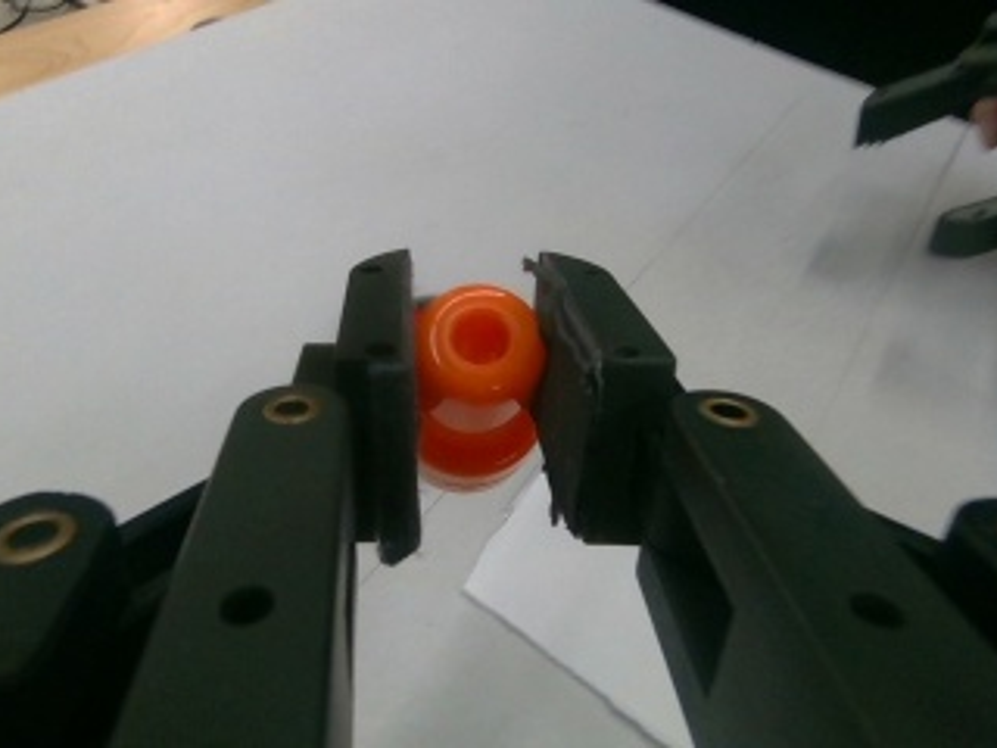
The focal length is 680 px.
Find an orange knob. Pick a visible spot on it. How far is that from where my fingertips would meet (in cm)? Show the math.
Where the fingertips would meet: pixel (456, 345), depth ≈ 10.8 cm
Orange knob: pixel (478, 338), depth ≈ 10.5 cm
Ahead = object depth - fingertip depth = 10.5 - 10.8 = -0.3 cm
Right of the fingertips ≈ 0.3 cm
Down from the fingertips ≈ -0.1 cm
Straight-line distance = √(ahead² + right² + down²) = √((-0.3)² + 0.3² + (-0.1)²) = 0.4 cm
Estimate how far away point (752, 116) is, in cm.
40.5
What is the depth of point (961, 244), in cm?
24.9
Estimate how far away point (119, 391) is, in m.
0.231
